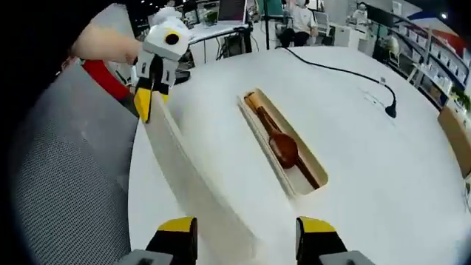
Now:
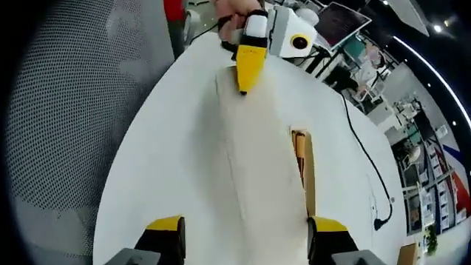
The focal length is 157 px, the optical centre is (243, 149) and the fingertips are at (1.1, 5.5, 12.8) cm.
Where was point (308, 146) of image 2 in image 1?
[262, 96]
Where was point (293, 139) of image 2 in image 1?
[246, 101]
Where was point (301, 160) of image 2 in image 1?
[260, 109]
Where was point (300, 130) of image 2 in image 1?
[250, 91]
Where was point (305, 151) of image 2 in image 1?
[261, 100]
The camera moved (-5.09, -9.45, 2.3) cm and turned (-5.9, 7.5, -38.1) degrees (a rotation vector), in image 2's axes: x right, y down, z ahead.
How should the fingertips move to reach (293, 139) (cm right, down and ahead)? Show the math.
In image 1: (246, 101)
Lens distortion: small
With the camera's turn undone = (246, 101) rotated by (5.9, -7.5, 38.1) degrees = (262, 90)
Parallax in y = 90 - 139 = -49 px
Pixels from centre = 90 - 149 = -59 px
Depth = (focal length * move down - pixels from centre * move ahead) / parallax = (157 * (-9.45) - (-59) * 2.3) / (-49) = (-1483.65 - (-135.7)) / (-49) = -1347.95 / (-49) = 27.5 cm
Right of the camera ≈ 9.1 cm
Down from the camera ≈ -1.8 cm
Offset = (right, down, depth) - fingertips = (9.1, -1.8, 27.5) - (1.1, 5.5, 12.8) = (8.0, -7.3, 14.7) cm
Between the fingers? no
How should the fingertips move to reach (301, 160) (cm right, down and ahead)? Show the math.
In image 1: (260, 109)
Lens distortion: small
With the camera's turn undone = (260, 109) rotated by (5.9, -7.5, 38.1) degrees = (268, 106)
Parallax in y = 106 - 160 = -54 px
Pixels from centre = 106 - 149 = -43 px
Depth = (focal length * move down - pixels from centre * move ahead) / parallax = (157 * (-9.45) - (-43) * 2.3) / (-54) = (-1483.65 - (-98.9)) / (-54) = -1384.75 / (-54) = 25.6 cm
Right of the camera ≈ 10.0 cm
Down from the camera ≈ 2.0 cm
Offset = (right, down, depth) - fingertips = (10.0, 2.0, 25.6) - (1.1, 5.5, 12.8) = (8.9, -3.5, 12.8) cm
Between the fingers? no
